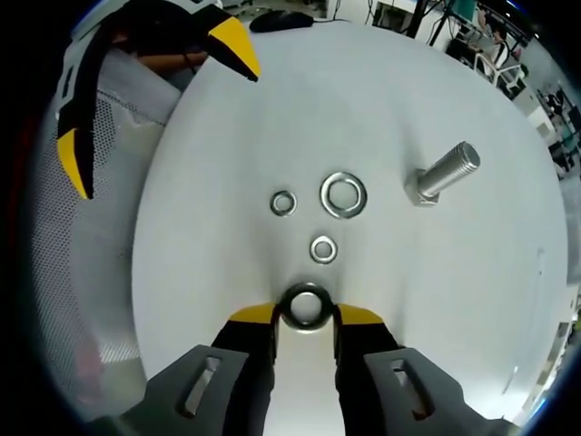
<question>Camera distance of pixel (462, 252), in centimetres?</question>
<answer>Maybe 12.5 cm.</answer>
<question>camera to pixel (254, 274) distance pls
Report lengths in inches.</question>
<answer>Somewhere near 5.0 in.</answer>
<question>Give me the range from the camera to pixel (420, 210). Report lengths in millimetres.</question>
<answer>Approximately 134 mm.</answer>
